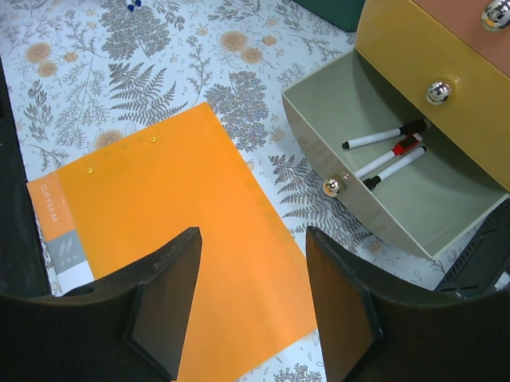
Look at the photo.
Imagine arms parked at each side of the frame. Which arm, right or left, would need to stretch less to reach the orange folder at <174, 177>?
left
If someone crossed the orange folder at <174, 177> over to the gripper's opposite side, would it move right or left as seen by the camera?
right
